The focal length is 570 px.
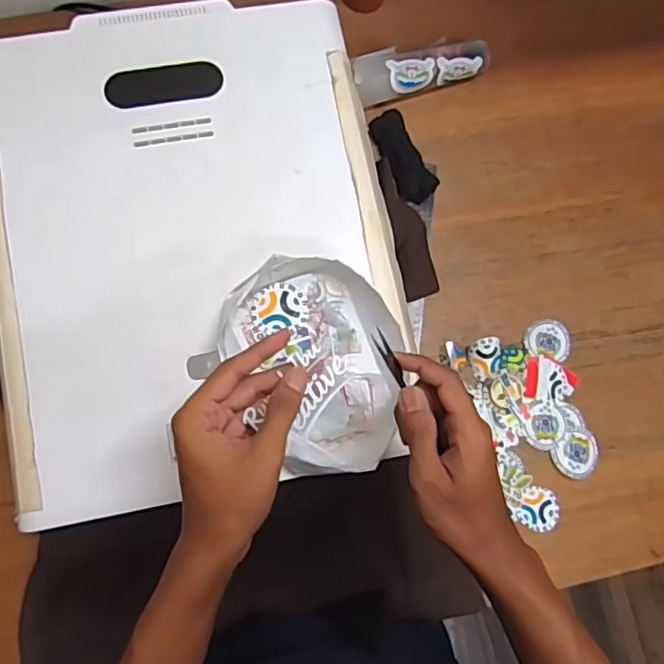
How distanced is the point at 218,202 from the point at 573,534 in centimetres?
57.9

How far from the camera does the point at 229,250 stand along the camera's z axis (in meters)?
0.572

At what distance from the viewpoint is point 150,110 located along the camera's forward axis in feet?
1.922

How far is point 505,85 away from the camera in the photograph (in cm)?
84.9

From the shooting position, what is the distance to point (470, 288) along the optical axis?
768 millimetres

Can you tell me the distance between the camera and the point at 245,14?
615 millimetres

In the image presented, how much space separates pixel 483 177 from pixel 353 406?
440 mm

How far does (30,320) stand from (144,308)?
0.353 feet

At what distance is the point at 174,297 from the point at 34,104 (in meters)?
0.245

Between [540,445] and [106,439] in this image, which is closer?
[106,439]

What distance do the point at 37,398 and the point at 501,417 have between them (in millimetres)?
543

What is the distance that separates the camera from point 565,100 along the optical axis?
33.81 inches

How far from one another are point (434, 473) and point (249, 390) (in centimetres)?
13.9

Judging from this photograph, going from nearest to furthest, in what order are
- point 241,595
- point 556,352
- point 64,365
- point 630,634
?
1. point 64,365
2. point 241,595
3. point 556,352
4. point 630,634

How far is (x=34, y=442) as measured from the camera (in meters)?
0.511

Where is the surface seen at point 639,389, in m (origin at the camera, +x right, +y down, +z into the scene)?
(0.398, 0.075, 0.774)

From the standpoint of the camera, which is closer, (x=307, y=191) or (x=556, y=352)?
(x=307, y=191)

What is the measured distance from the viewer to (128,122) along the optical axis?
1.901 feet

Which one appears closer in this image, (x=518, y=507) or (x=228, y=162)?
(x=228, y=162)

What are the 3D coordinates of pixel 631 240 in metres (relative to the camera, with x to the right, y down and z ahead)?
(0.415, -0.127, 0.829)

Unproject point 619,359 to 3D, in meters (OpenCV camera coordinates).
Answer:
(0.376, 0.037, 0.780)

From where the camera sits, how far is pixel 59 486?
1.680 ft

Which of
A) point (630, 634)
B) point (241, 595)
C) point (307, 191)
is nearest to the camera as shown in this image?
point (307, 191)
